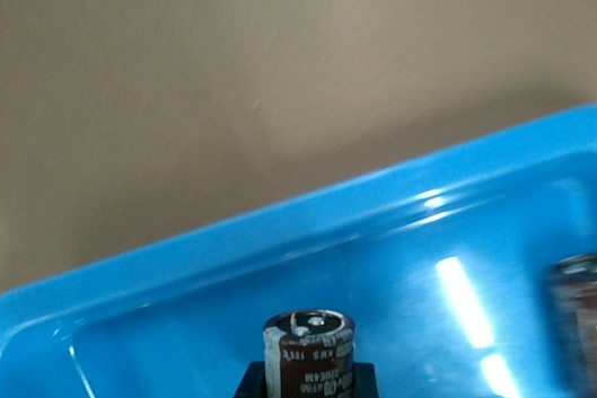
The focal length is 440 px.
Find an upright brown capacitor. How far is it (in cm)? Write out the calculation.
Position in the image: (308, 385)
Edges: (267, 392), (354, 391)
Size in the image = sqrt((354 - 267)^2 + (392 - 391)^2) = 87 px
Physical size ≈ 2.8 cm
Distance from the camera = focal length * physical size / size in the image = 440 * 2.8 / 87 = 14.2 cm
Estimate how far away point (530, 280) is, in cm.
17.3
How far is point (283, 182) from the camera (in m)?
0.167
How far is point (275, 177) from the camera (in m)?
0.167
